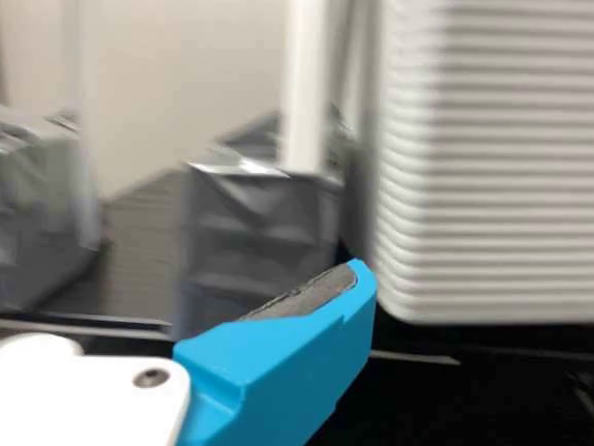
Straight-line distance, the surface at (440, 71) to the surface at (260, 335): 0.16 meters.
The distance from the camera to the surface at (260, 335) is 0.08 meters.
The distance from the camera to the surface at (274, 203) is 0.23 meters.
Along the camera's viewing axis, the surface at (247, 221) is 0.24 meters out.
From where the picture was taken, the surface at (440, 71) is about 0.19 meters away.
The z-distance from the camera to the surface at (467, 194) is 0.21 meters.
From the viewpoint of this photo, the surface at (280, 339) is 0.08 meters away.
